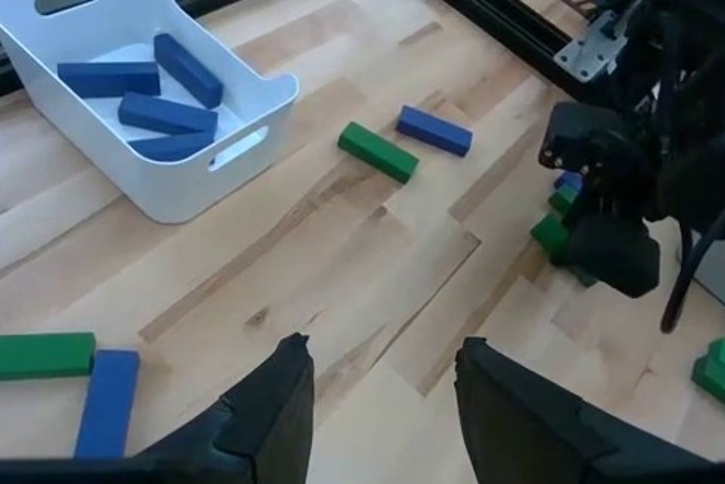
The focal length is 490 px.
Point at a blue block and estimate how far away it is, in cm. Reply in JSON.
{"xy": [101, 441], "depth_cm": 27.7}
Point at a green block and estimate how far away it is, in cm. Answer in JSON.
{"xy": [14, 356], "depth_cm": 28.7}
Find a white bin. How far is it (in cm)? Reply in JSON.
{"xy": [101, 32], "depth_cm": 41.0}
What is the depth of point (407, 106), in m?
0.482
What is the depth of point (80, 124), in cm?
33.5
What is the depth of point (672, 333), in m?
0.445
